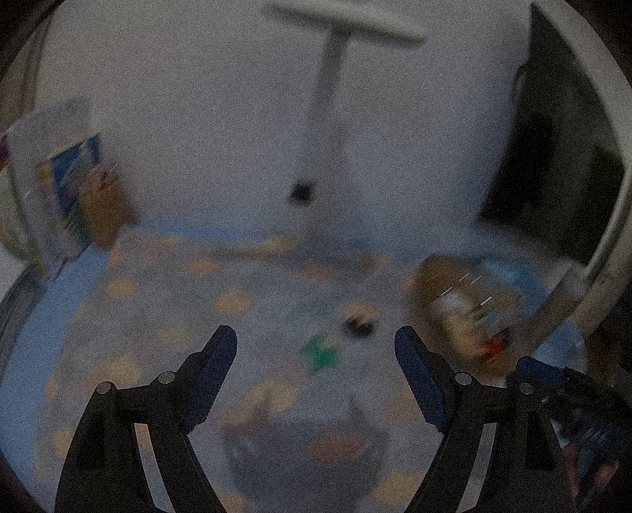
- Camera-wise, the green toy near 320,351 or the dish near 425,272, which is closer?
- The green toy.
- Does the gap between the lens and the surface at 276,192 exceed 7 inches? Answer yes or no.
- Yes.
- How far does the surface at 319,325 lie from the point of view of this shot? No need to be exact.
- 13 inches.
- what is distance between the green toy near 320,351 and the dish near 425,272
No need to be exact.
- 9 inches.
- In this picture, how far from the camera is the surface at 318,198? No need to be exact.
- 18 inches.
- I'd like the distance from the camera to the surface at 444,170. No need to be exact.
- 17 inches.
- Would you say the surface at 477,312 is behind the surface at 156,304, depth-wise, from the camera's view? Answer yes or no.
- Yes.
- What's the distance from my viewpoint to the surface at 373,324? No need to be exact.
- 14 inches.
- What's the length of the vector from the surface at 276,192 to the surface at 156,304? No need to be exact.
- 11 inches.
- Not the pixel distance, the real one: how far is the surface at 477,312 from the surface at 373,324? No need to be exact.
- 9 inches.
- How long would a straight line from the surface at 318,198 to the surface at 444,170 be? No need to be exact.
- 11 inches.
